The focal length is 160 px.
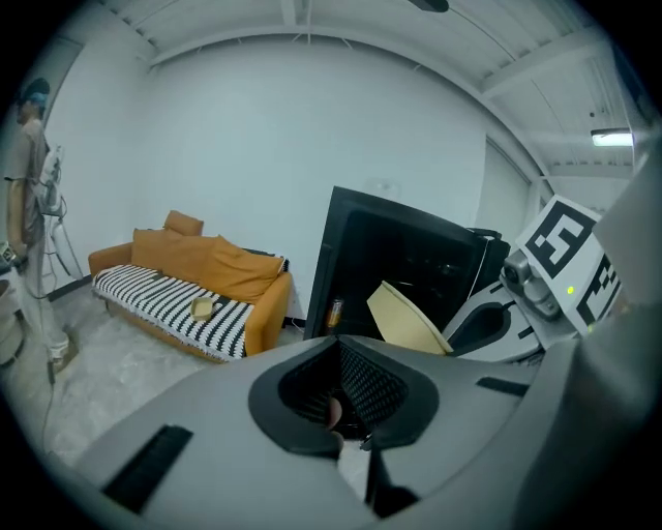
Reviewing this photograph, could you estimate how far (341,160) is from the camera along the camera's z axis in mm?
1074

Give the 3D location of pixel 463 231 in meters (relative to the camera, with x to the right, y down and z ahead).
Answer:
(0.310, -0.077, 0.306)

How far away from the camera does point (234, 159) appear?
0.986 m

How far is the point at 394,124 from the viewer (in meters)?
1.011

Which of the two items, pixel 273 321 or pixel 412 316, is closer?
pixel 412 316

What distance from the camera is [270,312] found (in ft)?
2.470

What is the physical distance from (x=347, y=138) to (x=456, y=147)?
1103mm

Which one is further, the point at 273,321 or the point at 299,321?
the point at 299,321

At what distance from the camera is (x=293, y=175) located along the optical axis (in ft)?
3.529

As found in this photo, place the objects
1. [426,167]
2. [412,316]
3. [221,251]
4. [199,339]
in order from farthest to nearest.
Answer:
[426,167] → [221,251] → [199,339] → [412,316]

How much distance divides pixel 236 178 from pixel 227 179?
85 mm

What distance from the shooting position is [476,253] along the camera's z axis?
31.2cm

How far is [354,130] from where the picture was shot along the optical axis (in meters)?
1.016

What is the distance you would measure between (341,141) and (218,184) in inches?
41.03

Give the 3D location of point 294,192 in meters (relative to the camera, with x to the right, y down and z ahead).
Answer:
(-0.300, -0.544, 1.109)

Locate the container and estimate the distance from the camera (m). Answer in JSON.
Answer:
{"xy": [405, 320], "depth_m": 0.173}

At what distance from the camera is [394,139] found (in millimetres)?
1047

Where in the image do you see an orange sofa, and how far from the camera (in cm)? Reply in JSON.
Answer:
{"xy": [192, 274], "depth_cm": 93.8}

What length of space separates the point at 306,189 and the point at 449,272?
108.0 cm
